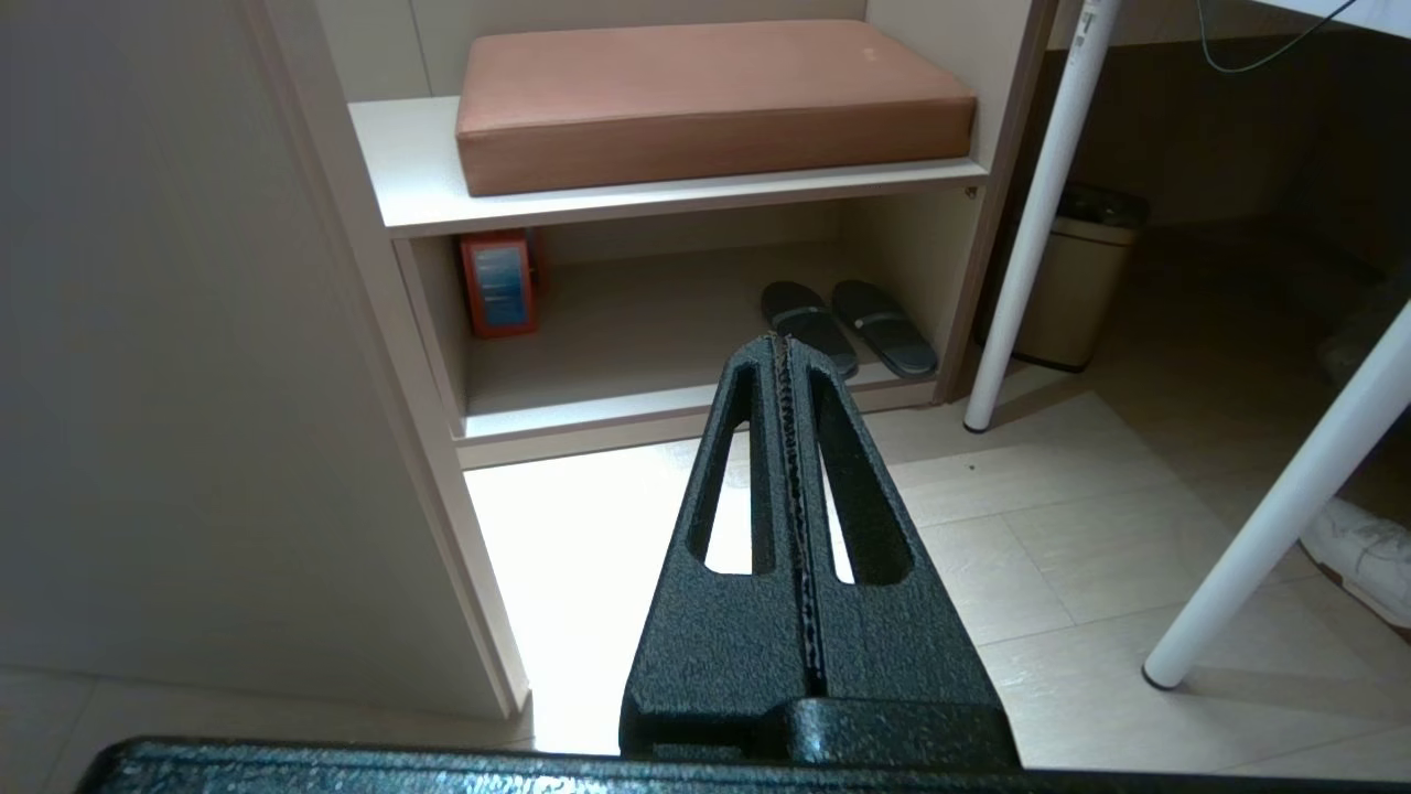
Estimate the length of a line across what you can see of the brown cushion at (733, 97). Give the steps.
Physical size ~ 69.0 cm
Endpoints: (457, 117), (958, 81)
Size in the image = sqrt((958 - 457)**2 + (117 - 81)**2) = 502 px
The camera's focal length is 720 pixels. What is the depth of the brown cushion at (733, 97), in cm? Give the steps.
Distance from the camera = focal length * physical size / size in the image = 720 * 69.0 / 502 = 99.0 cm
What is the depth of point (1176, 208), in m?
1.851
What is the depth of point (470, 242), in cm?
118.7
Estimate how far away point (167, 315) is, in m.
0.493
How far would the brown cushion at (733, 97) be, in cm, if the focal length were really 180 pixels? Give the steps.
Distance from the camera = focal length * physical size / size in the image = 180 * 69.0 / 502 = 24.7 cm
